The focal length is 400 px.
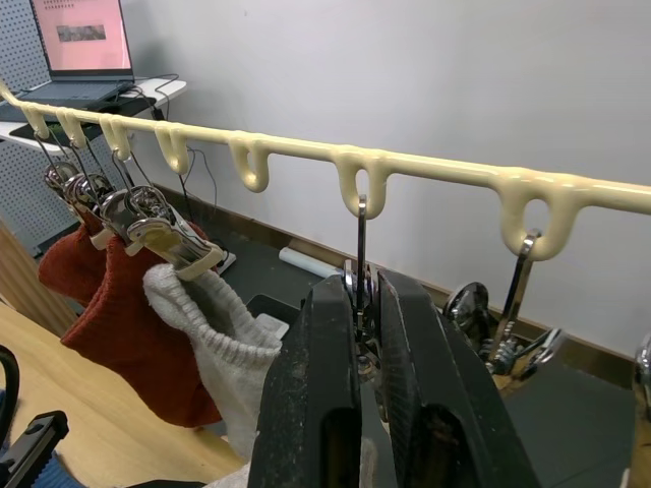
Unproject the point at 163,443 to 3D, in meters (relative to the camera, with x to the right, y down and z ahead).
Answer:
(-0.156, 0.193, 0.374)

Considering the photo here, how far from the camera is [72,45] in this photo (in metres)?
1.10

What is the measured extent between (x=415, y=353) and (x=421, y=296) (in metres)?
0.02

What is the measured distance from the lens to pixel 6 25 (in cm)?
115.6

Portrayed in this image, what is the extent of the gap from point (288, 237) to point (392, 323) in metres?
1.23

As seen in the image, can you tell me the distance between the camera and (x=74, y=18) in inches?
41.95

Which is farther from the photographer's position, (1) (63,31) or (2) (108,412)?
(1) (63,31)

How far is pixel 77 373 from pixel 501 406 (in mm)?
510

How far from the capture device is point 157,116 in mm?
972

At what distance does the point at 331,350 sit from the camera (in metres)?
0.07

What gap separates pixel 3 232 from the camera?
1.367 feet

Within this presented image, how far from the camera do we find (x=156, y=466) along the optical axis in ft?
1.17

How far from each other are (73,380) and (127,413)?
0.09 metres

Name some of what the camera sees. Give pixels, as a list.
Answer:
- clip hanger (355, 162)

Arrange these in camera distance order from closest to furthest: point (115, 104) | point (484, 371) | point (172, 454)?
point (484, 371)
point (172, 454)
point (115, 104)

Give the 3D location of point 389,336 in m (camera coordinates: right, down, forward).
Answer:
(0.012, 0.019, 0.080)

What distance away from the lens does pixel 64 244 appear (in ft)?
0.93

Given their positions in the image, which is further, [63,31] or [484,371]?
[63,31]
